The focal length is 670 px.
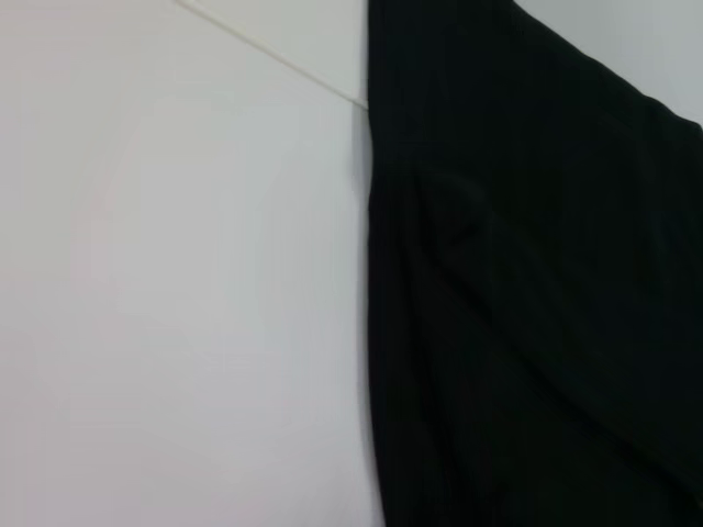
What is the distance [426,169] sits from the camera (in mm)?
312

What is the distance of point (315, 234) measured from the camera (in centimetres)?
25.6

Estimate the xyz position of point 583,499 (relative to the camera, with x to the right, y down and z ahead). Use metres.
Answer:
(0.096, 0.093, 0.270)

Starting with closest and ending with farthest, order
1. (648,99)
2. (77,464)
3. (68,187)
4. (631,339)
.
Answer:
(77,464)
(68,187)
(631,339)
(648,99)

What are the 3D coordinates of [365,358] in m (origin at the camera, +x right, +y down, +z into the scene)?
(0.008, 0.033, 0.242)

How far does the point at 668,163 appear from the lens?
48.6cm

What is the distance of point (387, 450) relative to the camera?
0.224 m

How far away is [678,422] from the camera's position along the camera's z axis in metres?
0.340

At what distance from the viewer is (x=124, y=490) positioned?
0.174 meters

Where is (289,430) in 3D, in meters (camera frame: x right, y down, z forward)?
(-0.017, 0.051, 0.211)

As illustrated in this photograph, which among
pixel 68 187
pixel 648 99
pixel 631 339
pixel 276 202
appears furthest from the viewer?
pixel 648 99

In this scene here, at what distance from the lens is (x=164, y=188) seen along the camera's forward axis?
22.4cm

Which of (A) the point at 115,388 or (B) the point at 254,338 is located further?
(B) the point at 254,338

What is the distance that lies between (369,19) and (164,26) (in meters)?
0.126

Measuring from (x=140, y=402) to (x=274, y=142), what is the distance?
0.398 ft

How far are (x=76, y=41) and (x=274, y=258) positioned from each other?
100 millimetres

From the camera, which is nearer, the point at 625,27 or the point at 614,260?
the point at 614,260

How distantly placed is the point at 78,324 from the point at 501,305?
0.180m

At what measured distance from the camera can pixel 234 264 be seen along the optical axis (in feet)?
0.745

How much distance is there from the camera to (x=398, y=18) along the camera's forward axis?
1.184 feet

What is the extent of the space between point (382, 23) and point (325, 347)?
0.641 feet

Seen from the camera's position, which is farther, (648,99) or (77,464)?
(648,99)

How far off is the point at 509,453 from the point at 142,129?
7.03 inches
